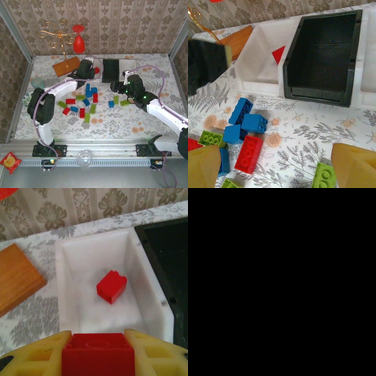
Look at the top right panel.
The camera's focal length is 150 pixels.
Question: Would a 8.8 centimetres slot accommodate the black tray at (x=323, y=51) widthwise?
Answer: No

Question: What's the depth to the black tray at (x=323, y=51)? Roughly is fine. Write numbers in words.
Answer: Thirty-six centimetres

